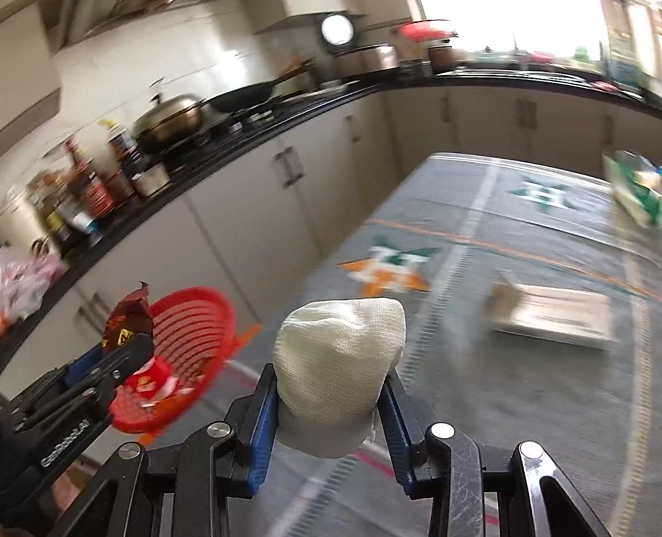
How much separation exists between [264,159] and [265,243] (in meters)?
0.290

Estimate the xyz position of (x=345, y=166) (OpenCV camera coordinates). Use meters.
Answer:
(0.062, -0.447, 1.279)

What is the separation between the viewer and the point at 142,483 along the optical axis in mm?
49

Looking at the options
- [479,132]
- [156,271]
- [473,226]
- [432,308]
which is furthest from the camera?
[479,132]

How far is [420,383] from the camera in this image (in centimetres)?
20.3

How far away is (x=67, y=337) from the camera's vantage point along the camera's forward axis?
0.543 m

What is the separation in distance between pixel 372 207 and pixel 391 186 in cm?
22.2

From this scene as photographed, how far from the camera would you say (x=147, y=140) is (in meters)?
0.844

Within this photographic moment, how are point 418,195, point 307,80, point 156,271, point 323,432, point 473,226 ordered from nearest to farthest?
point 323,432, point 473,226, point 418,195, point 156,271, point 307,80

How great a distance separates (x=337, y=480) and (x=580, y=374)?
0.640 feet

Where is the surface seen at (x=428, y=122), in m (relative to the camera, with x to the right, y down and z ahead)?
(0.483, -0.738, 1.346)

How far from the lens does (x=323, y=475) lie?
0.538 feet

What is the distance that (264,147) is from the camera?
0.940m

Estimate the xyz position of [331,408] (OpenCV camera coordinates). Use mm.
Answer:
(0, 45, 90)

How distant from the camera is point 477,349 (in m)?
0.211

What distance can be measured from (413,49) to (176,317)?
4.924 feet

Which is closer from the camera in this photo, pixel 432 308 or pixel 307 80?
pixel 432 308

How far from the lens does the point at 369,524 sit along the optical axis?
13.3 cm

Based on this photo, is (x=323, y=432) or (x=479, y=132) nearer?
(x=323, y=432)

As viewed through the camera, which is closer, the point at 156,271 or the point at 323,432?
the point at 323,432

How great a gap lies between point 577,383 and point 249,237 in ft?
3.125

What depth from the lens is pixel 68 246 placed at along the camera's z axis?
26.61 inches

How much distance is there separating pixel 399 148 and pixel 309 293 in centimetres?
146.6
